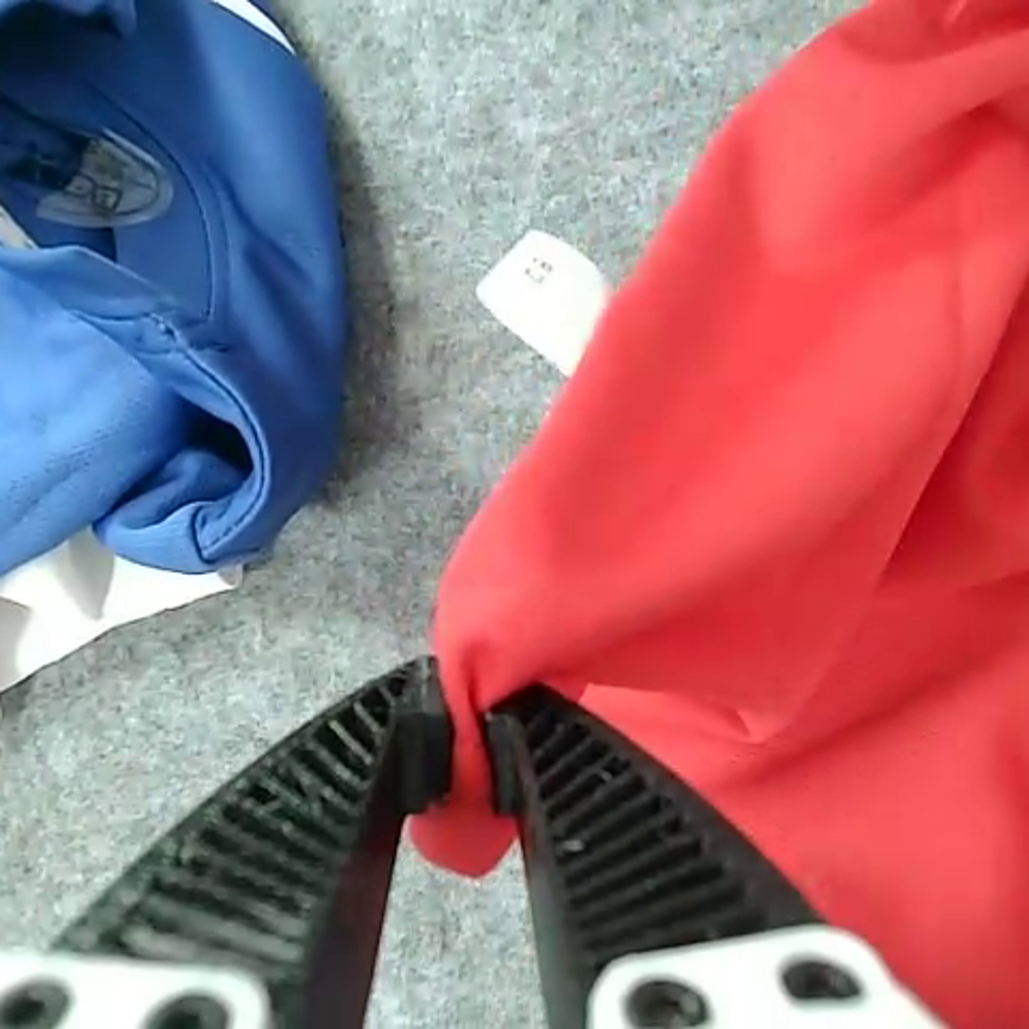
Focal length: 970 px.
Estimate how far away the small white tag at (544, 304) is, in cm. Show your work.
True size ≈ 2.2 cm
Endpoints: (519, 335), (584, 256)
Size in the image = √((584 - 519)² + (335 - 256)²) = 102 px
Depth = focal length · true size / size in the image = 970 · 2.2 / 102 = 20.9 cm
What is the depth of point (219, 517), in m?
0.18
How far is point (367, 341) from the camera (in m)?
0.22
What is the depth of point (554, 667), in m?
0.13
